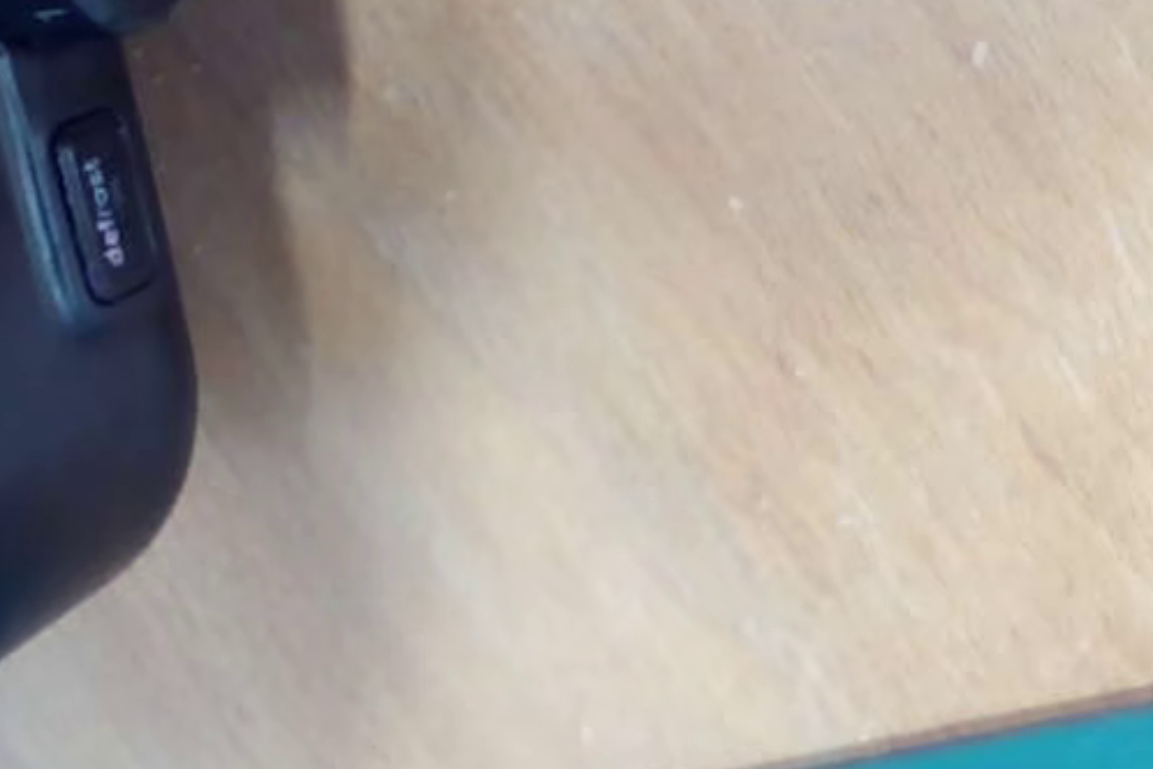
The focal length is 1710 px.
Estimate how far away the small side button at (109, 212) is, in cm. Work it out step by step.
Real size ≈ 2.9 cm
Edge pixels: (89, 117), (128, 296)
Apparent size = √((128 - 89)² + (296 - 117)²) = 183 px
Distance from the camera = focal length · real size / apparent size = 1710 · 2.9 / 183 = 27.1 cm
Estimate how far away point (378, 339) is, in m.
0.337
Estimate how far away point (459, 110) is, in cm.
30.7
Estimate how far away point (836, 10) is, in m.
0.268
